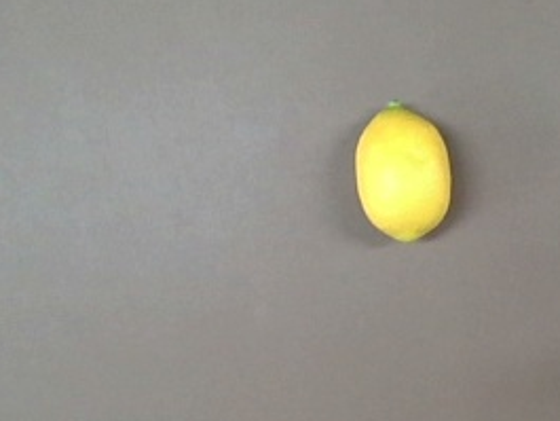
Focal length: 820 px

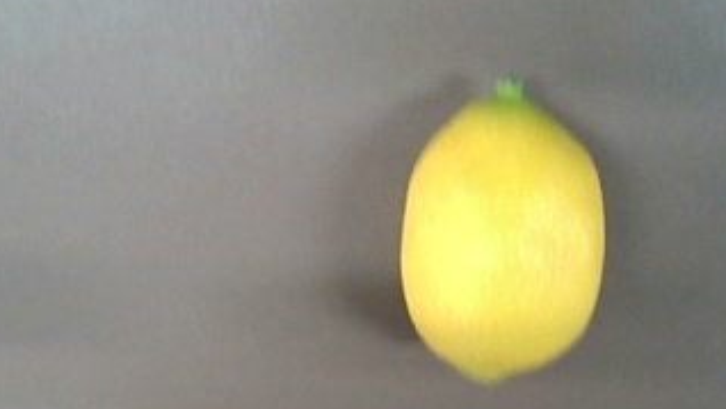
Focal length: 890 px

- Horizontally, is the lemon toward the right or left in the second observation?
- Right.
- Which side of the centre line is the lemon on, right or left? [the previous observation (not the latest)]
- Right.
